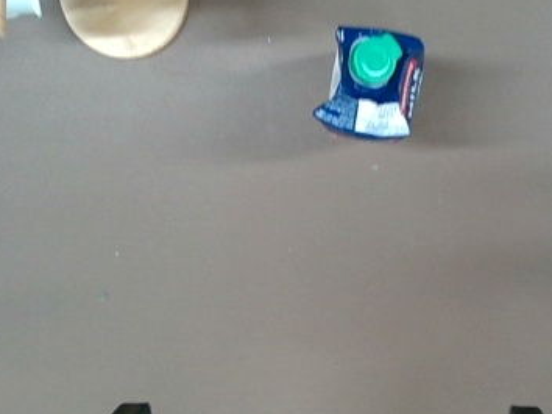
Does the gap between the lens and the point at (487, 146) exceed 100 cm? no
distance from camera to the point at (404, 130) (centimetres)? About 41 cm.
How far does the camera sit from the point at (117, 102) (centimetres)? The depth is 65 cm.
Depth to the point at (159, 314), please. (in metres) Around 0.68 m.
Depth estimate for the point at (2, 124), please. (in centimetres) Roughly 67 cm.
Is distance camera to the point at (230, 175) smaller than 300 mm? no
